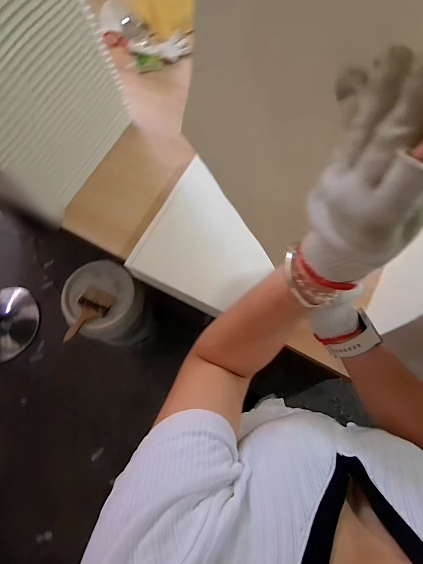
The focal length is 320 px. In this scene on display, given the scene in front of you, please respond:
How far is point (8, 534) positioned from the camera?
124.3 centimetres

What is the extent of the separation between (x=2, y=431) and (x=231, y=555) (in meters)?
1.580

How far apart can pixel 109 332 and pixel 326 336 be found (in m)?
0.880

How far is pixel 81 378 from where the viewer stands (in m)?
1.424

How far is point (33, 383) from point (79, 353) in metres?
0.257

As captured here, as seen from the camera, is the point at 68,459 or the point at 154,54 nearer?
the point at 154,54

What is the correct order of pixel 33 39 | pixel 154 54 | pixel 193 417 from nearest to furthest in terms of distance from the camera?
pixel 193 417
pixel 33 39
pixel 154 54

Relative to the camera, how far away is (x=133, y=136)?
0.872 meters

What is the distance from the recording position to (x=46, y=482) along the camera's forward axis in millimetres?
1333

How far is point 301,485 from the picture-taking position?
246 mm

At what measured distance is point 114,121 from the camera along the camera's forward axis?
82.5cm

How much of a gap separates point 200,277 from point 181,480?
0.461 metres

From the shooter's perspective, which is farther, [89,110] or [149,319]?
[149,319]

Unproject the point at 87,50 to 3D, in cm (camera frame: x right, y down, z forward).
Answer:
(-27.2, -50.8, 69.3)

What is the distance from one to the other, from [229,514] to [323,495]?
0.086m

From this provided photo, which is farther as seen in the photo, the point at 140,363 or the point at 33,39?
the point at 140,363

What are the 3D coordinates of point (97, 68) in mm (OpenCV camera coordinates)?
(-263, -494, 728)

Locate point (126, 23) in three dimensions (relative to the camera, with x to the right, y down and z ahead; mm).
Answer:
(-244, -739, 904)

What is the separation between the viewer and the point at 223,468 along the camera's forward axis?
239 mm

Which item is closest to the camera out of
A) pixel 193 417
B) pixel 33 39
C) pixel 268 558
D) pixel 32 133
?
pixel 268 558

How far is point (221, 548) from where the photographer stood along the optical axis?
0.189 meters

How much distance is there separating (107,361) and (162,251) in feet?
2.999

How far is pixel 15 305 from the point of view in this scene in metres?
1.521
